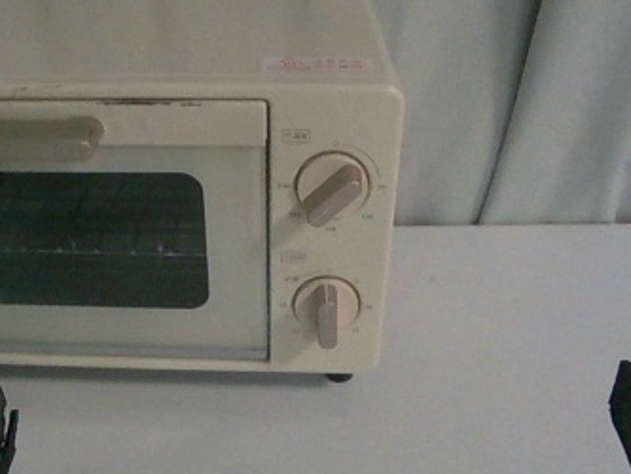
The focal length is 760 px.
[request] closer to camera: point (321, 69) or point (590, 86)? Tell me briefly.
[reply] point (321, 69)
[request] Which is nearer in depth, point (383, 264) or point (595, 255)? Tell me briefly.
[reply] That's point (383, 264).
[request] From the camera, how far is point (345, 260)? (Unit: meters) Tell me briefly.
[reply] 0.396 m.
